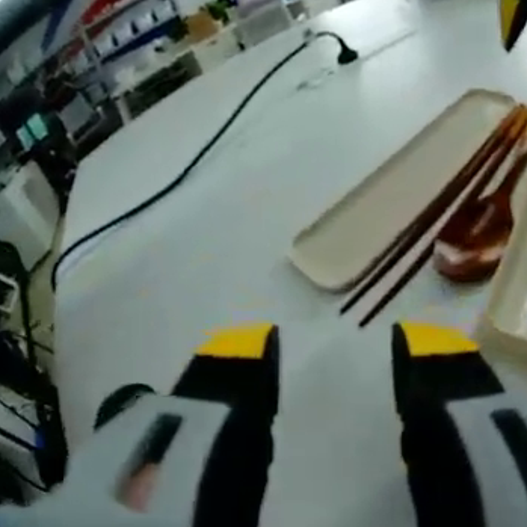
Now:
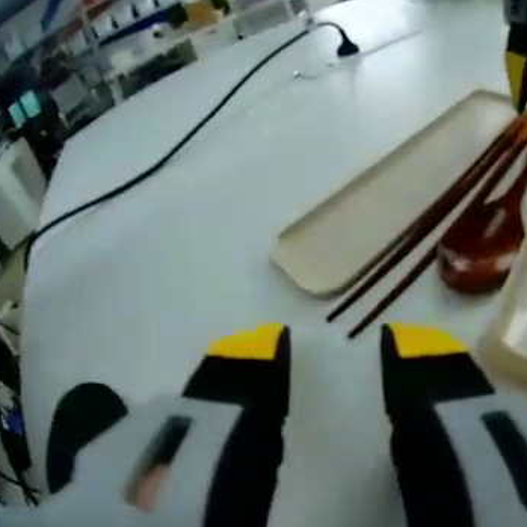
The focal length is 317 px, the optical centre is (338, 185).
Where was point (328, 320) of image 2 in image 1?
[342, 311]
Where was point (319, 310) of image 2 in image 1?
[333, 304]
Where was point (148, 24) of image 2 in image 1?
[149, 39]
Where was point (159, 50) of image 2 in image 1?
[162, 64]
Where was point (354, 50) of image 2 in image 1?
[353, 57]
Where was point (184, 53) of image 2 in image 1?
[187, 65]
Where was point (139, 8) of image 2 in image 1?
[138, 24]
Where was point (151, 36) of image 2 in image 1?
[153, 51]
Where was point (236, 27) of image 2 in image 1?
[236, 36]
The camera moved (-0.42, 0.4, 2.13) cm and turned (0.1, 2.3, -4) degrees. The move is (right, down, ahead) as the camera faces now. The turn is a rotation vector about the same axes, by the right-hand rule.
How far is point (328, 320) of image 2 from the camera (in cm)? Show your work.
Same point in image 1: (342, 311)
Lens distortion: too large to triangulate
Depth ≈ 13.9 cm
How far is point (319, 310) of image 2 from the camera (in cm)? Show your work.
Same point in image 1: (333, 304)
Lens distortion: too large to triangulate
Depth ≈ 14.4 cm
